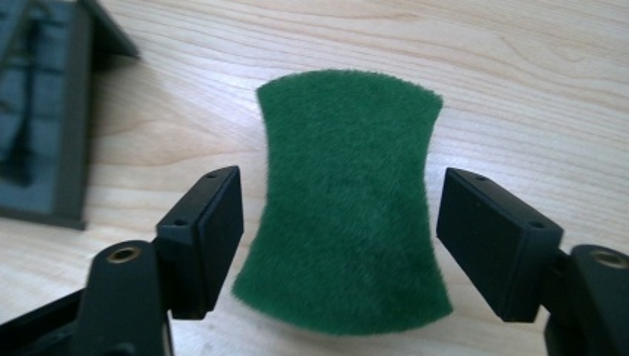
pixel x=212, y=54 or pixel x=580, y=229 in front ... pixel x=580, y=229
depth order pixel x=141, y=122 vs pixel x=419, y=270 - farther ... pixel x=141, y=122
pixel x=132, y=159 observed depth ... 15.5 cm
